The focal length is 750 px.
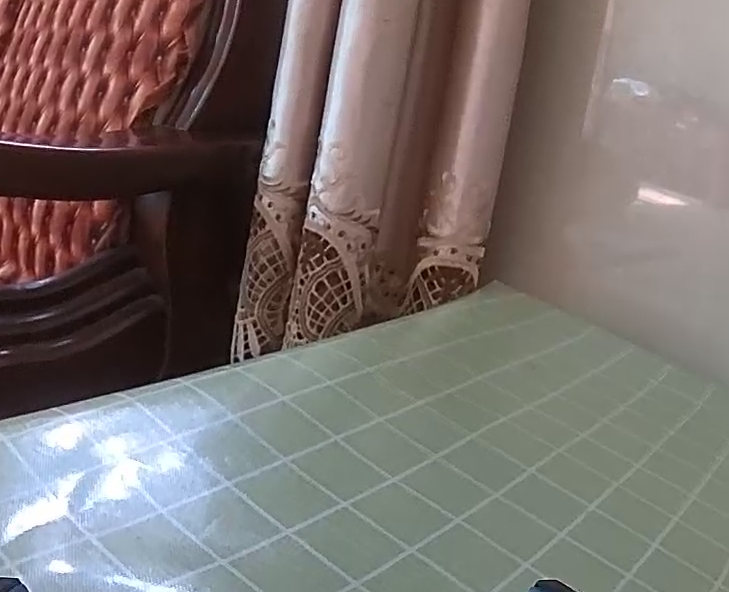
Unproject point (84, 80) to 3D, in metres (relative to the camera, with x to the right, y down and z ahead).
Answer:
(-0.310, -0.255, 0.788)

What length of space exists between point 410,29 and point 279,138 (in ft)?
0.47

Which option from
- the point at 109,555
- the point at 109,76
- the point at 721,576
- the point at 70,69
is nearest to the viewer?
the point at 109,555

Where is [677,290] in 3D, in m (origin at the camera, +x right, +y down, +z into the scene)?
(0.258, -0.011, 0.580)

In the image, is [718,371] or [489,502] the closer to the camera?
[489,502]

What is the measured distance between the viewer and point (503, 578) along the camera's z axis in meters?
0.27

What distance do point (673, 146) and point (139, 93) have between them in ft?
1.65

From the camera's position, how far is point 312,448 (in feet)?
1.08

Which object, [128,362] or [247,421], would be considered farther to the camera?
[128,362]

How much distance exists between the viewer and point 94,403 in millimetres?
321

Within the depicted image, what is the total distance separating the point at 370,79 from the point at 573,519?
38.8 cm

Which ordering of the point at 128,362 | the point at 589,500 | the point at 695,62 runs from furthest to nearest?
the point at 128,362
the point at 695,62
the point at 589,500

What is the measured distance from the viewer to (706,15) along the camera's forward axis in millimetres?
534

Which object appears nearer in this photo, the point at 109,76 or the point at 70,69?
the point at 109,76

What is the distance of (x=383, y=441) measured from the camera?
346 mm

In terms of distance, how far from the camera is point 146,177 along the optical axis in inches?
24.32

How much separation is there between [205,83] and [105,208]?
160mm

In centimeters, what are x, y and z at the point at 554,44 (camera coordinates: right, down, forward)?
(17.0, -22.5, 62.5)

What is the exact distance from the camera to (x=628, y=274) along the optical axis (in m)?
0.61

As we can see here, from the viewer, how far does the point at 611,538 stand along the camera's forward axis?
1.011 ft

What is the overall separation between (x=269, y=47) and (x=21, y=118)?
0.38 m

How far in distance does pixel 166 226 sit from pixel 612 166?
1.330ft

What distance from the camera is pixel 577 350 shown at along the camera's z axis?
523 mm
